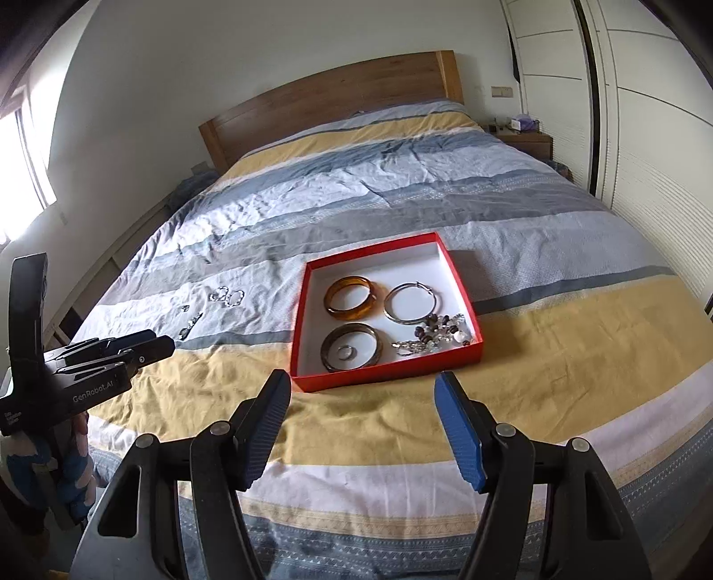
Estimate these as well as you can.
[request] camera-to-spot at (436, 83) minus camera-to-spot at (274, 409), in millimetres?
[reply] 1223 millimetres.
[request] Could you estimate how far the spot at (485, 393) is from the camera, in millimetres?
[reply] 239 millimetres.
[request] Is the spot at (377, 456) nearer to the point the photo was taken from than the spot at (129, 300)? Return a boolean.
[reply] True
